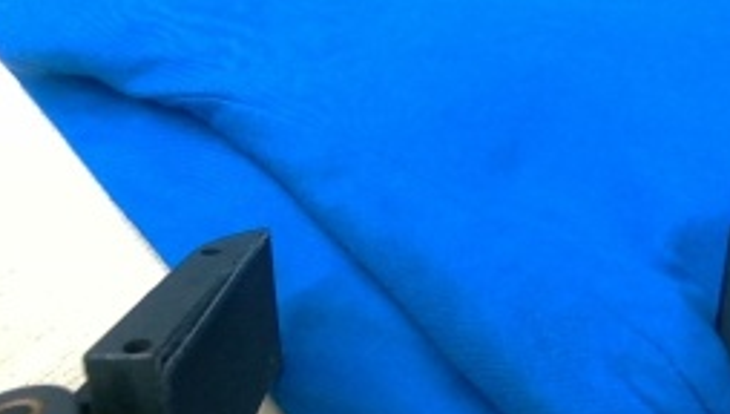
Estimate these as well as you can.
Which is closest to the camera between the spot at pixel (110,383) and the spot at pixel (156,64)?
Of the spot at pixel (110,383) and the spot at pixel (156,64), the one in front from the camera's view is the spot at pixel (110,383).
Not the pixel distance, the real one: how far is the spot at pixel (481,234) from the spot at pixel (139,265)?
The actual distance between the spot at pixel (481,234) and the spot at pixel (139,265) is close to 0.065 m.
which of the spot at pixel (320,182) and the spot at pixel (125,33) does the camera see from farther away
Between the spot at pixel (320,182) and the spot at pixel (125,33), the greater distance from the camera belongs to the spot at pixel (125,33).
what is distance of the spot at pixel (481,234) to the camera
In this image, the depth of the spot at pixel (481,234) is roughly 0.101 m.
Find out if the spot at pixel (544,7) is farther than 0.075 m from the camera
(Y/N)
Y
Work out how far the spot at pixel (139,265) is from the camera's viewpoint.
In this image, the depth of the spot at pixel (139,265) is roughly 0.123 m.
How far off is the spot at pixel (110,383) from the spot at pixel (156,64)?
The vector from the spot at pixel (156,64) to the spot at pixel (110,383) has a length of 0.087 m.
